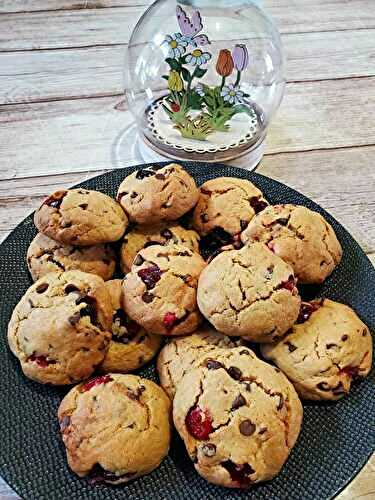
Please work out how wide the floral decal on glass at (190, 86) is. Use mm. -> 58 millimeters
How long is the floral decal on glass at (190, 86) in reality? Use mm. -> 97 millimeters
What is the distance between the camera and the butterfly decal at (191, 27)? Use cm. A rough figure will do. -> 69 centimeters
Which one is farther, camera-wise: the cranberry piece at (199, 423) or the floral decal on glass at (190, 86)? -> the floral decal on glass
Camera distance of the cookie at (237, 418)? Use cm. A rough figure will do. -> 48 centimeters
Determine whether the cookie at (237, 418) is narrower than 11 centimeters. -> yes
